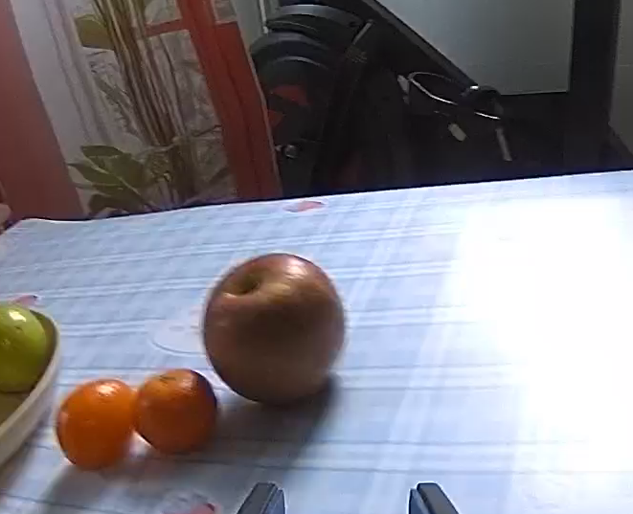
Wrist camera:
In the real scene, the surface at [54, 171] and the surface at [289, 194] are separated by 20.4 inches, point to point.
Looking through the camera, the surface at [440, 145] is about 47.0 inches away.
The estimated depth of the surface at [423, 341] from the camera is 13.3 inches.
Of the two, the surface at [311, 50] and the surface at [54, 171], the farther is the surface at [311, 50].
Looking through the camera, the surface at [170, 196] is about 47.1 inches away.
